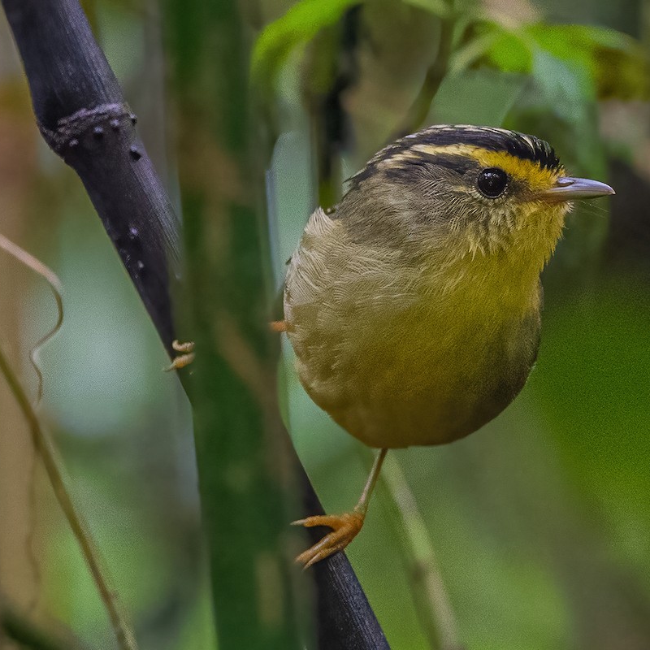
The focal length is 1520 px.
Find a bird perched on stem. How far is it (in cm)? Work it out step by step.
Position in the image: (426, 289)
Edge pixels: (298, 558), (504, 130)
Apparent size = sqrt((504 - 298)^2 + (558 - 130)^2) = 475 px
True size: about 5.6 cm
Distance = focal length * true size / apparent size = 1520 * 5.6 / 475 = 17.9 cm
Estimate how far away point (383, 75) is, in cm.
21.5
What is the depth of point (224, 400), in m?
0.102
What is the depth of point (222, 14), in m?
0.099
